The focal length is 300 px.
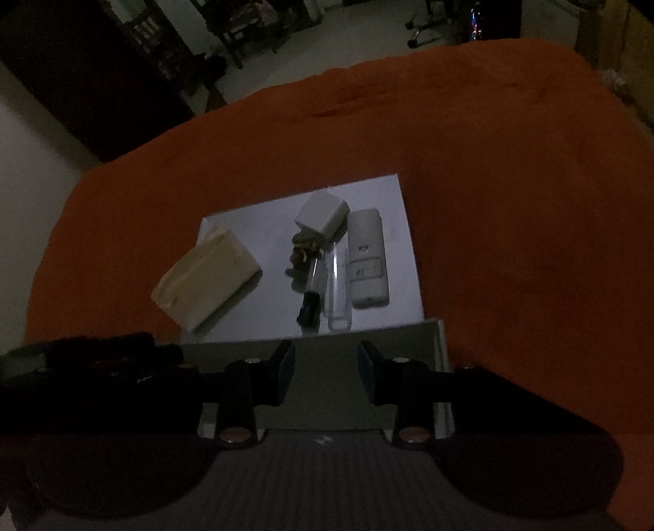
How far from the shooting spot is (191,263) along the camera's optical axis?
1.208ft

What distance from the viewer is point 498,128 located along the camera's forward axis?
42.4 cm

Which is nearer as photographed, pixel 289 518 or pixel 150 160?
pixel 289 518

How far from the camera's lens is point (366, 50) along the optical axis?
139.6 cm

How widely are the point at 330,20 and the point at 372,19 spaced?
380 millimetres

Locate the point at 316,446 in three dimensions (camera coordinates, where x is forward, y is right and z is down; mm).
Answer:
(53, -3, 34)

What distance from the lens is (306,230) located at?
0.399 meters

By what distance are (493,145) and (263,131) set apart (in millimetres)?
462

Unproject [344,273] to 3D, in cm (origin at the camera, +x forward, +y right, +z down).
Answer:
(37.8, 1.7, -0.5)

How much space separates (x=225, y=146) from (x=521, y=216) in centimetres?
60.6

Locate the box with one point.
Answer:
(408, 343)

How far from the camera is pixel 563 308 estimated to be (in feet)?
0.968

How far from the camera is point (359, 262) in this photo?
362mm

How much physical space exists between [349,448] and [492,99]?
635 millimetres

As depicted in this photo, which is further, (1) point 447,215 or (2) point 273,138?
(2) point 273,138

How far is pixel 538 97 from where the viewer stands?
426 millimetres

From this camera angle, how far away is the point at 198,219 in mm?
536

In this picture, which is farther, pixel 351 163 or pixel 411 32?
pixel 411 32
